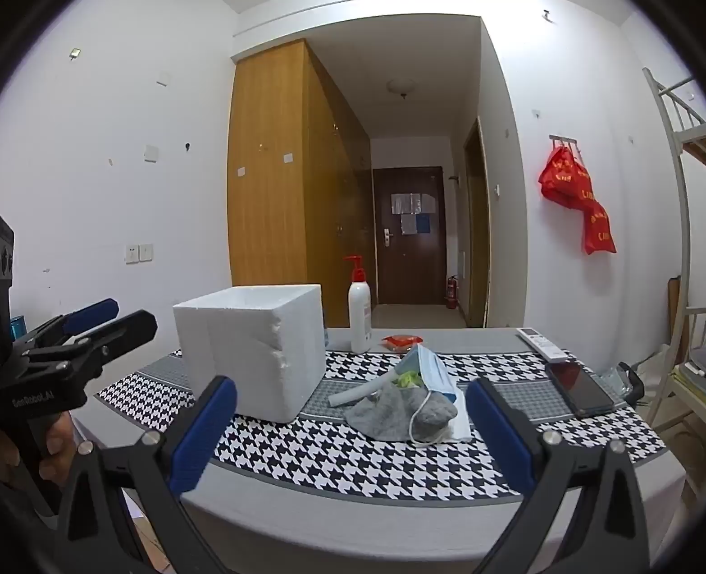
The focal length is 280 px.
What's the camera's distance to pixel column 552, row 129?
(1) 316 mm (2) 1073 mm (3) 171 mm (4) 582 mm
2
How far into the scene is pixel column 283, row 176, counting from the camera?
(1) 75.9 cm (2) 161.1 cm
2
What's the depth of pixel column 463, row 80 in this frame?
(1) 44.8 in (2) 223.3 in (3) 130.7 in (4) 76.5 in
4
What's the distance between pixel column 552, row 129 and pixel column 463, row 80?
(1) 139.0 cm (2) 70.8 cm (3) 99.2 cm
1
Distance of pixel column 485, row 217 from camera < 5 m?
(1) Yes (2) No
1
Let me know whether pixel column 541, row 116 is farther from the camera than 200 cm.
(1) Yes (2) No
2
